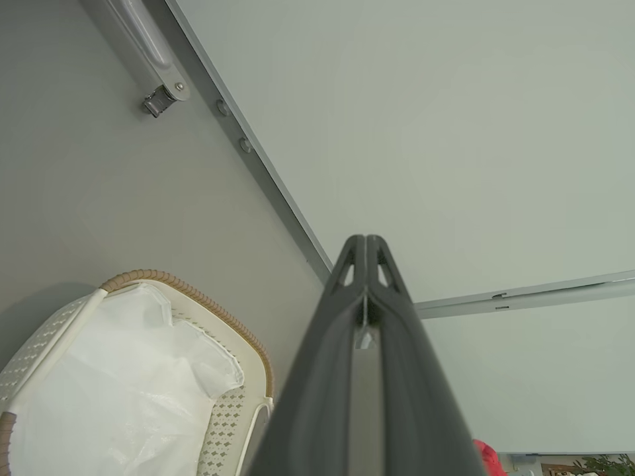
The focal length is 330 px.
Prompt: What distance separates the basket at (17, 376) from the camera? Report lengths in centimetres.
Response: 31.6

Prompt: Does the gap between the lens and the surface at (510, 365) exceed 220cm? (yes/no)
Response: no

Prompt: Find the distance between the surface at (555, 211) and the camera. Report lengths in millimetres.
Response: 608

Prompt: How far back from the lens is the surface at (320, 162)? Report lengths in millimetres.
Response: 698

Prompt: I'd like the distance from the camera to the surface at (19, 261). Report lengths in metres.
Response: 0.400

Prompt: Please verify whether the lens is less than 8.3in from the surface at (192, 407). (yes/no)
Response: no

